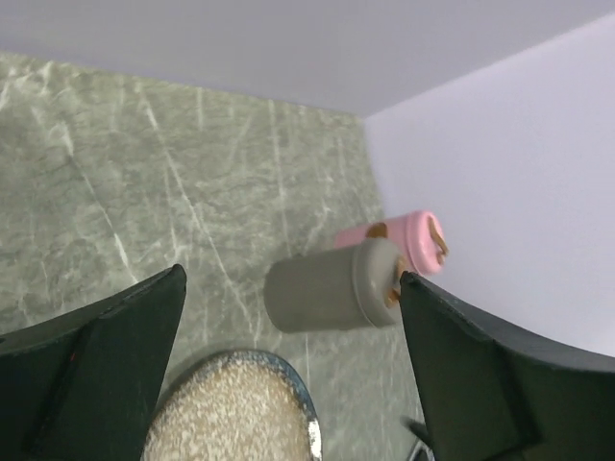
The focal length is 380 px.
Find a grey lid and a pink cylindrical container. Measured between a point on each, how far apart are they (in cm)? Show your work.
Grey lid: pixel (377, 254), depth ≈ 43.1 cm
Pink cylindrical container: pixel (415, 230), depth ≈ 58.1 cm
Difference across the image ≈ 9.2 cm
Depth difference = 58.1 − 43.1 = 15.0 cm
Distance = √(difference across the image² + depth difference²) = √(9.2² + 15.0²) = 17.6 cm
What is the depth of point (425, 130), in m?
0.85
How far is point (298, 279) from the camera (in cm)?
48.1
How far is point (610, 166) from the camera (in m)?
0.69
